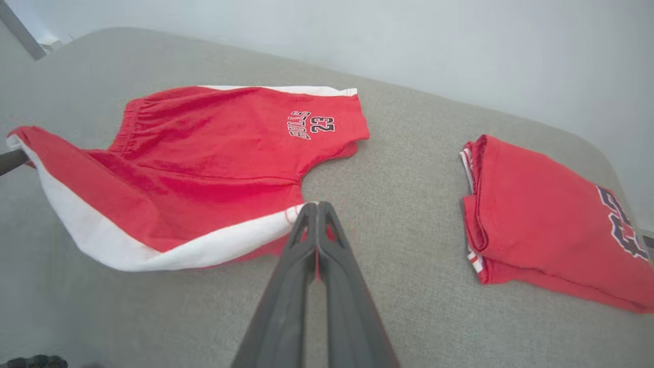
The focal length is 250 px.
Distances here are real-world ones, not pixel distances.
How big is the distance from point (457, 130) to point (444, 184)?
0.114 m

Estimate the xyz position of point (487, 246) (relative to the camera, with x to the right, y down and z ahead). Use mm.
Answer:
(144, 39, 222)

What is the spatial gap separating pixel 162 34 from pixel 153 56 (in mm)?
110

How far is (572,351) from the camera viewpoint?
0.213 meters

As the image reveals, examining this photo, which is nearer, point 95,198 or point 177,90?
point 95,198

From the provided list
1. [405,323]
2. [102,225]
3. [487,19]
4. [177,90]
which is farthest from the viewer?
[487,19]

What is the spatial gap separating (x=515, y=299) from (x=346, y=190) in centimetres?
19.8

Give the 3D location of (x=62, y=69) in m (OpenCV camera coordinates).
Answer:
(-0.461, -0.231, 0.399)

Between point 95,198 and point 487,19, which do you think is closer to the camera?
point 95,198

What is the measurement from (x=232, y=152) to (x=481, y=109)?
39.9 centimetres

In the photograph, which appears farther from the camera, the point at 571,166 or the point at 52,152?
the point at 571,166

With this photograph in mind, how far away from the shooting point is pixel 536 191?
0.259m

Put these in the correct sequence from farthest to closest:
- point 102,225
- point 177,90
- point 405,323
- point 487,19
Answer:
point 487,19 → point 177,90 → point 405,323 → point 102,225

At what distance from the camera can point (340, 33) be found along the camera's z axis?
1.742ft

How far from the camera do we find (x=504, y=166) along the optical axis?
0.275 metres

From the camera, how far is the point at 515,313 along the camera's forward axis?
227 millimetres

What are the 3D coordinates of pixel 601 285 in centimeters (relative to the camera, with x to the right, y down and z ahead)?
(26.6, 8.1, 22.8)

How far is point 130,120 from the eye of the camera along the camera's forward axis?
293 mm

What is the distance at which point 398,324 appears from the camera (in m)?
0.219

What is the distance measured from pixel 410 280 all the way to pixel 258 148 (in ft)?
0.733

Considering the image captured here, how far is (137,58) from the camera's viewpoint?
0.420 meters

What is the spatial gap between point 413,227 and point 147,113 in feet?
1.126

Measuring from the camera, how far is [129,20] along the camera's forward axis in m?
0.672
